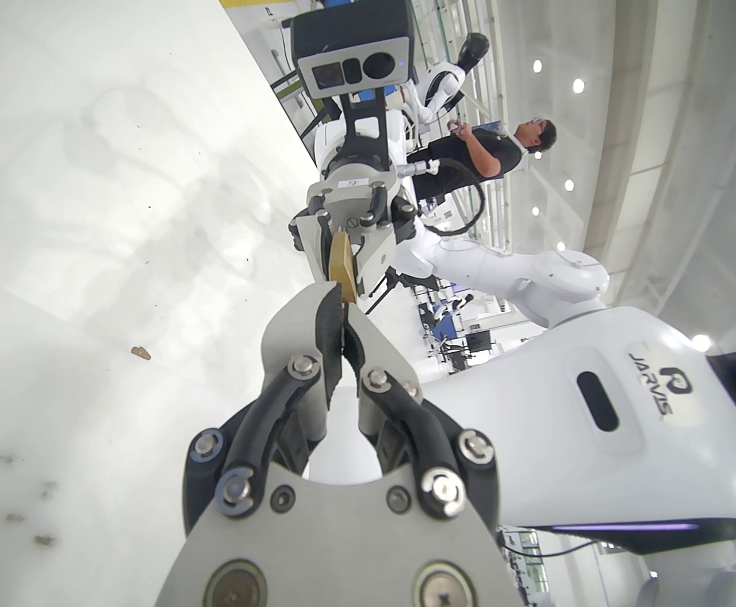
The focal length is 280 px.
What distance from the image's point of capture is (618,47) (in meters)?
2.772

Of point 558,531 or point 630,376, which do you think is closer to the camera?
point 630,376

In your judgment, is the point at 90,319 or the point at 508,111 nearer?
the point at 90,319

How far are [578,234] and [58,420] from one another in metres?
6.335

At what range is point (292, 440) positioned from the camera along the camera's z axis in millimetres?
82

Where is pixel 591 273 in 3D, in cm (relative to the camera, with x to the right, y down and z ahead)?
(40.7, -5.5, 44.1)

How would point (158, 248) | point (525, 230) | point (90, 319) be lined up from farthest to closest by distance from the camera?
point (525, 230) → point (158, 248) → point (90, 319)

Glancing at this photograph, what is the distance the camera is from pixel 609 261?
4.439 m

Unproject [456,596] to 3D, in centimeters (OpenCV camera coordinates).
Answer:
(1.9, 5.1, 4.4)

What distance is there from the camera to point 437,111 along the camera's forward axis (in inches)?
81.80

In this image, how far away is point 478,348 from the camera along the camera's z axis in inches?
205.15

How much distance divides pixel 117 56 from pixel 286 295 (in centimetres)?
30.1

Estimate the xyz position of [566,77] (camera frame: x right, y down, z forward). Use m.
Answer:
(3.121, -3.277, 3.584)

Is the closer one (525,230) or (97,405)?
(97,405)

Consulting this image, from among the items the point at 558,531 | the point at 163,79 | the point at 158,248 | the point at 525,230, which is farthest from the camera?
the point at 525,230

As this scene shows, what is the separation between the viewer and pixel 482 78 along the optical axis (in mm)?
4397

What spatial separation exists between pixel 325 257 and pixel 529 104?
6.276 meters

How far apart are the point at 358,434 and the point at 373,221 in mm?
359

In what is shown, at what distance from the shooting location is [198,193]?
285mm

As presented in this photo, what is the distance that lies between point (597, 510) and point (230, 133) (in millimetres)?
634

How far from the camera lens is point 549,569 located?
359.8cm

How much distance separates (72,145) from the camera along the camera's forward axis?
178 mm

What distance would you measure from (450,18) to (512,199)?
121.41 inches
